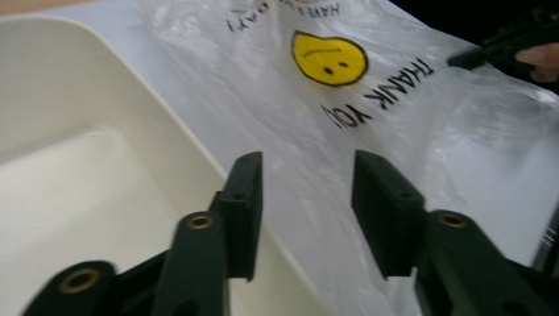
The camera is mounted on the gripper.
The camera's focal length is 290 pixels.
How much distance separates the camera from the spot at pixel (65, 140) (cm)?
about 22 centimetres
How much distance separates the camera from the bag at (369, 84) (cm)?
about 33 centimetres
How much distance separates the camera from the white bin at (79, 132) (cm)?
about 23 centimetres
